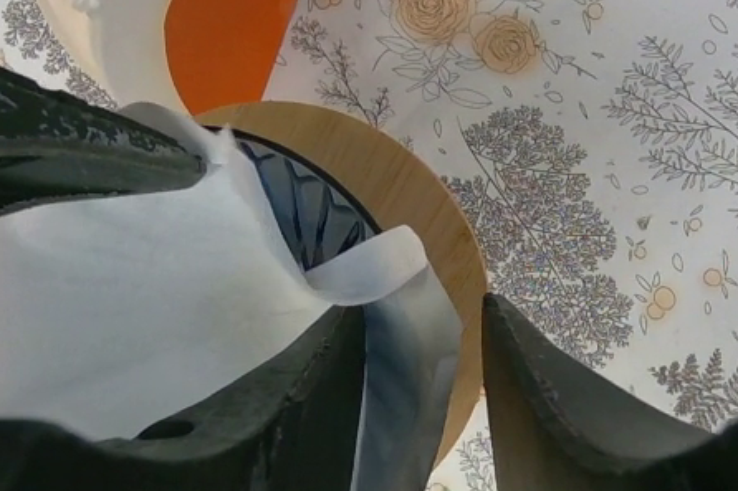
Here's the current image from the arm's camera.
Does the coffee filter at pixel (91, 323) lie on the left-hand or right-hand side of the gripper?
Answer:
left
